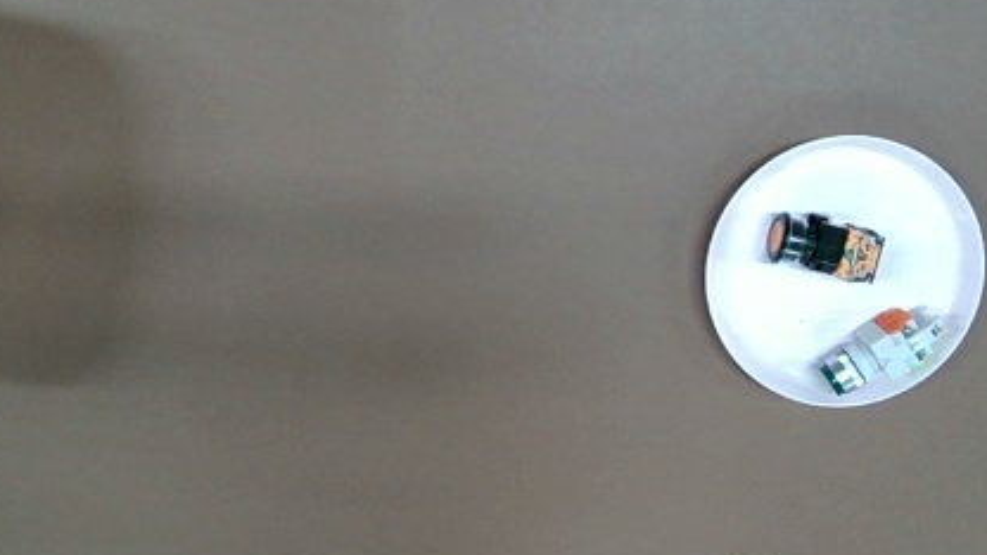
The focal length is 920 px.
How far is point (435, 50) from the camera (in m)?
0.611
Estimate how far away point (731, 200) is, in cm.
60.6
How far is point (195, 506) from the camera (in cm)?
67.5
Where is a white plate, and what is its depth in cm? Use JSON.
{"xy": [781, 314], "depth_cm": 62.8}
